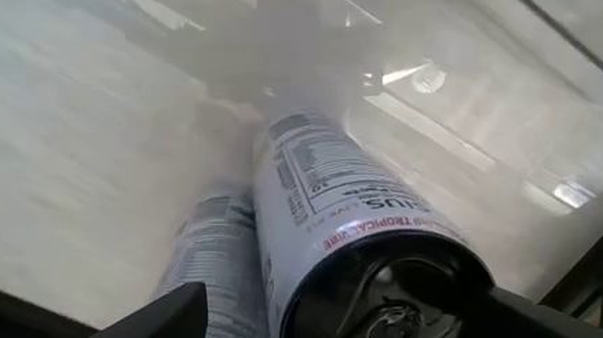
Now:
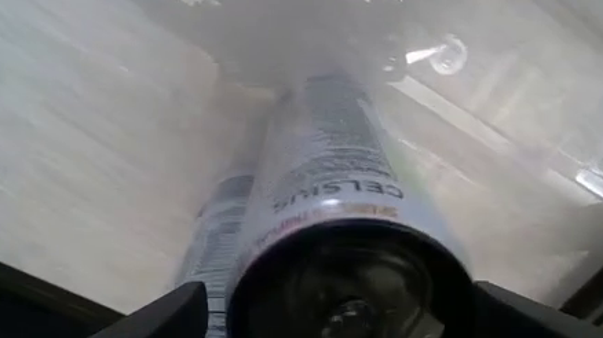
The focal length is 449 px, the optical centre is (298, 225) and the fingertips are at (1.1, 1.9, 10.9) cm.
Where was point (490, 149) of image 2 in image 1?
[472, 165]
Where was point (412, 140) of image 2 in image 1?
[393, 157]
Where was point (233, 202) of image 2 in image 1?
[211, 221]
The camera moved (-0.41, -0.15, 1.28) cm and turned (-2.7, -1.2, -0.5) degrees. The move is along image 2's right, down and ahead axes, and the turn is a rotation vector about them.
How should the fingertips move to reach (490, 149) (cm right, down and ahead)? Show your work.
Match in image 1: (472, 165)
Lens distortion: small
With the camera's turn undone = (472, 165) rotated by (2.7, 1.2, 0.5) degrees = (485, 144)
Disparity in x = 485 - 490 = -5 px, too small to triangulate
Estimated depth ≈ 24.3 cm
Right of the camera = (x - centre x) × depth / focal length = (490 - 298) × 24.3 / 449 = 10.4 cm
Down from the camera = (y - centre y) × depth / focal length = (149 - 225) × 24.3 / 449 = -4.1 cm
From the fingertips = (right, down, depth) - fingertips = (10.4, -4.1, 24.3) - (1.1, 1.9, 10.9) = (9.3, -6.0, 13.4) cm
If I closed now, would that point be between the fingertips? no
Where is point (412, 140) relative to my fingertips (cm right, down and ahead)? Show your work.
Match in image 1: (393, 157)
Lens distortion: small
With the camera's turn undone = (393, 157) rotated by (2.7, 1.2, 0.5) degrees = (404, 136)
Disparity in x = 404 - 412 = -8 px, too small to triangulate
Estimated depth ≈ 24.1 cm
Right of the camera = (x - centre x) × depth / focal length = (412 - 298) × 24.1 / 449 = 6.1 cm
Down from the camera = (y - centre y) × depth / focal length = (140 - 225) × 24.1 / 449 = -4.6 cm
From the fingertips = (right, down, depth) - fingertips = (6.1, -4.6, 24.1) - (1.1, 1.9, 10.9) = (5.0, -6.5, 13.2) cm
If I closed now, would that point be between the fingertips? no
